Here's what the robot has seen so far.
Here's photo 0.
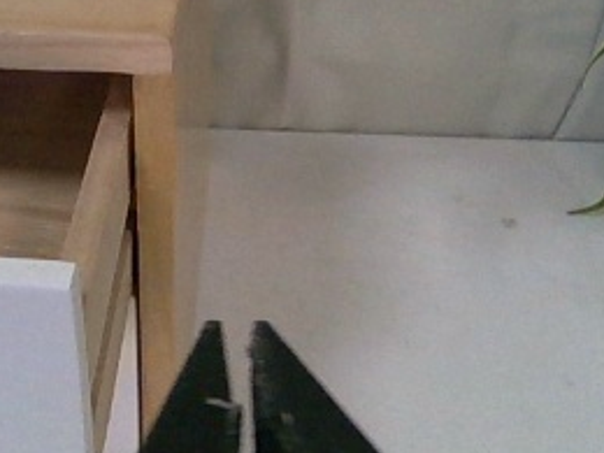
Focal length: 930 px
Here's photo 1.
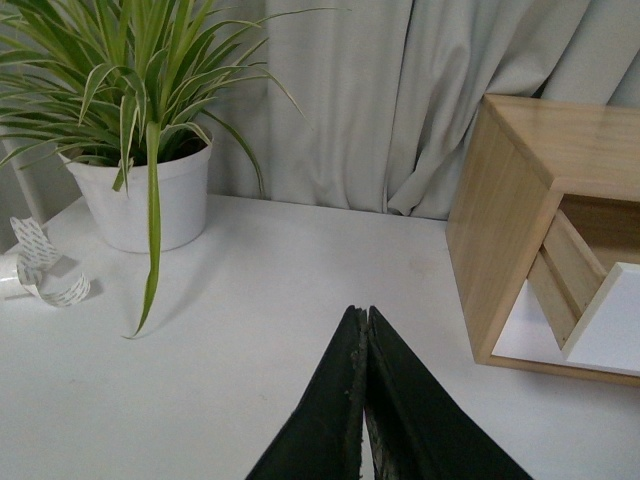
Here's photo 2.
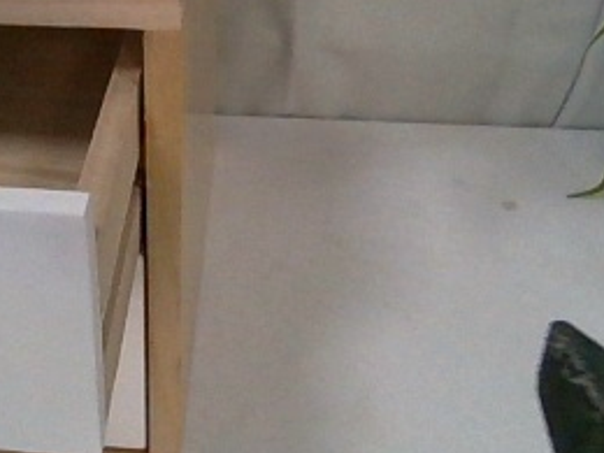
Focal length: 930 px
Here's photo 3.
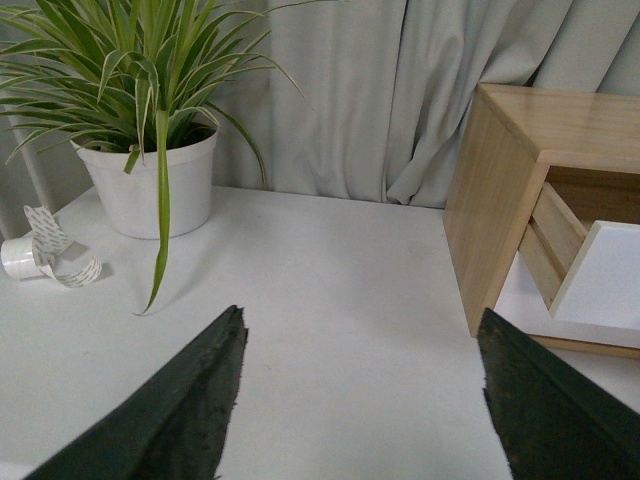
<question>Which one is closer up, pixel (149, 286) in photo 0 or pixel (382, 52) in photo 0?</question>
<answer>Pixel (149, 286) in photo 0</answer>
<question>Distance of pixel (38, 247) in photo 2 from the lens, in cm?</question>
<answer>~19.6 cm</answer>
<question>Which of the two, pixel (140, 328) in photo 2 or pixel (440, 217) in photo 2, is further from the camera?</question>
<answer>Pixel (440, 217) in photo 2</answer>
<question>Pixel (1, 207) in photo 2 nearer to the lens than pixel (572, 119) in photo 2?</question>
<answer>Yes</answer>
